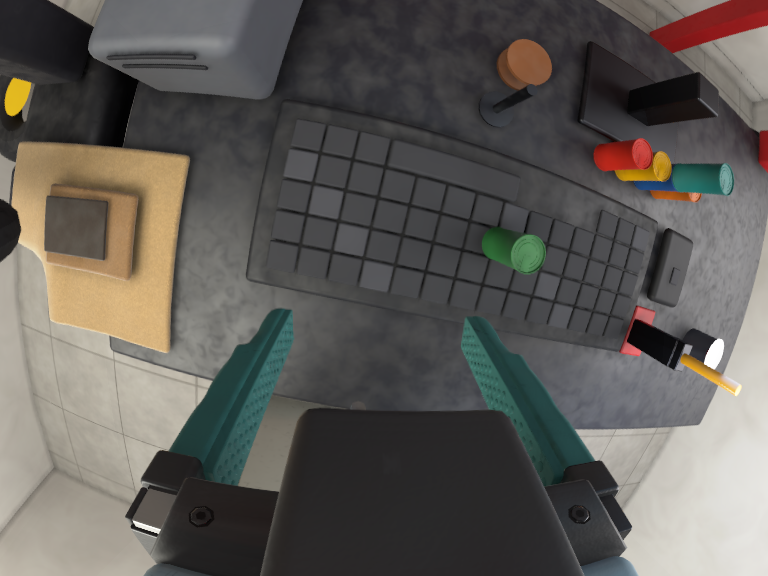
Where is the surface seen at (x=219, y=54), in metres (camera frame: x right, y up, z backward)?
(-0.187, 0.265, -0.317)

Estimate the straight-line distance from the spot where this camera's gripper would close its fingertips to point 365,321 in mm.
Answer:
481

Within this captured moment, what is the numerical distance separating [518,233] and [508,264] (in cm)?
4.8

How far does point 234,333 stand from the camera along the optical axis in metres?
0.628

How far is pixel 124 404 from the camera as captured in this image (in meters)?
1.529

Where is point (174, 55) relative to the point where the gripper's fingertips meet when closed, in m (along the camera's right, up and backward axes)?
(-0.240, 0.289, -0.137)

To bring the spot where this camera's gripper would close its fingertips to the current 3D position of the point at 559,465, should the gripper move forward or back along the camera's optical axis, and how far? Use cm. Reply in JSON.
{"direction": "back", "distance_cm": 9.2}

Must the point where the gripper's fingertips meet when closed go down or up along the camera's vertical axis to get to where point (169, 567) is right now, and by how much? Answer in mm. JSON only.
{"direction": "down", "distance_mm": 23}

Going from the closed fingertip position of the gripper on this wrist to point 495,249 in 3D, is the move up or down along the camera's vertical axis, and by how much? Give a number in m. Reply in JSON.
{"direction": "up", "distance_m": 0.079}

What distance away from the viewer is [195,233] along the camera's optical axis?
0.577 m

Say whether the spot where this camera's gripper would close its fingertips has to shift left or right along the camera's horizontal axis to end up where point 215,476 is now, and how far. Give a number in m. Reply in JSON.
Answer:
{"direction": "left", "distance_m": 0.037}

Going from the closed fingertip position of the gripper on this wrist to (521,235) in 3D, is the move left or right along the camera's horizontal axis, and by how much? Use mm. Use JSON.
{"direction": "right", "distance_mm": 198}

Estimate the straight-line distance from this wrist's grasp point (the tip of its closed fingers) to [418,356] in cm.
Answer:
52.2

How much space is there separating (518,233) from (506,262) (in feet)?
0.153

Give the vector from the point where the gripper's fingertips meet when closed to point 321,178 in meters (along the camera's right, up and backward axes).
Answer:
(-0.097, 0.194, -0.381)

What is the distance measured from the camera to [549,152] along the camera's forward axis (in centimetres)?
59.9

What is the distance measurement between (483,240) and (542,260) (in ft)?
0.410

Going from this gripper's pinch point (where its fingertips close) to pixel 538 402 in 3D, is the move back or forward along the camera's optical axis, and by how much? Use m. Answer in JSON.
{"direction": "back", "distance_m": 0.067}

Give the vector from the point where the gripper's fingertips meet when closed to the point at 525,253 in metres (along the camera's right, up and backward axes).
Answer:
(0.205, 0.069, -0.317)

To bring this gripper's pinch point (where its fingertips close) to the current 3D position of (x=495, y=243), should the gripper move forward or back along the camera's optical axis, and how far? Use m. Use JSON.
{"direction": "forward", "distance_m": 0.370}
